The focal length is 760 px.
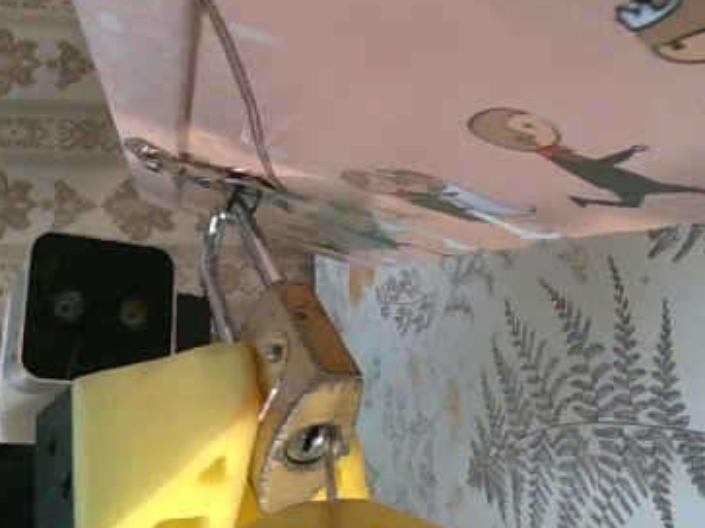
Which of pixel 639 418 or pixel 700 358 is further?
pixel 639 418

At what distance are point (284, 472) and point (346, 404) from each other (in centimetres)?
1.6

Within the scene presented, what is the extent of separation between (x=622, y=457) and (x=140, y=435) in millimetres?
148

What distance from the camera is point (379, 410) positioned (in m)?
0.47

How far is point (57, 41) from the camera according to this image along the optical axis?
73.2cm

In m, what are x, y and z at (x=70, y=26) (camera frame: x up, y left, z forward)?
(0.237, 0.280, 0.737)

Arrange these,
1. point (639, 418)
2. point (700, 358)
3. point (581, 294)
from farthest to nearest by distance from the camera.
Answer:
point (581, 294) > point (639, 418) > point (700, 358)

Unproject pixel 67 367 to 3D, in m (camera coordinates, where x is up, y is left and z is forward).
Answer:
(-0.027, 0.075, 0.197)

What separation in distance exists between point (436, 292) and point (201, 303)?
164 millimetres

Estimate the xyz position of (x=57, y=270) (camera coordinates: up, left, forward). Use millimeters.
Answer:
(-2, 79, 200)

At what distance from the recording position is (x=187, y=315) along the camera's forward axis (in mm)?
223

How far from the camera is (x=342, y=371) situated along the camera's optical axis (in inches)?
4.49

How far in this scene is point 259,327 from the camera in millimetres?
129

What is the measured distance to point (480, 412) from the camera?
1.039 feet

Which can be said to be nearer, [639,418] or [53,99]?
[639,418]

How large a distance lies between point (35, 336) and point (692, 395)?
0.17 metres

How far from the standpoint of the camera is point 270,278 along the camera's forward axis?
0.14m

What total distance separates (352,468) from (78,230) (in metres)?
0.64

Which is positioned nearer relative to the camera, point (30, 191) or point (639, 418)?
point (639, 418)

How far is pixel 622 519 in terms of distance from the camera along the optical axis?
21.9cm

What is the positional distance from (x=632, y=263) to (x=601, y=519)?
3.10 inches

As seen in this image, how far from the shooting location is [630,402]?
0.21 meters

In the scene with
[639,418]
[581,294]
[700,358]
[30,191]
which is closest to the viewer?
[700,358]
